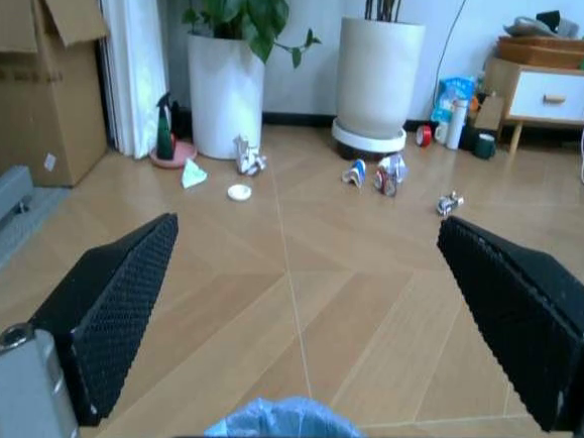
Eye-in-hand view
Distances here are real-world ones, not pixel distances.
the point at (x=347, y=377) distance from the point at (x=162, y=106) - 1096 millimeters
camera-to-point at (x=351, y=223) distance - 1169 millimeters
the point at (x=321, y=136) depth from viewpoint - 1876 millimeters
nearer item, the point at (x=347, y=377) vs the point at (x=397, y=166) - the point at (x=347, y=377)
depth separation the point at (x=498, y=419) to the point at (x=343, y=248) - 403 millimeters
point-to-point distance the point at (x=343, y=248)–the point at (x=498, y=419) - 522 millimeters
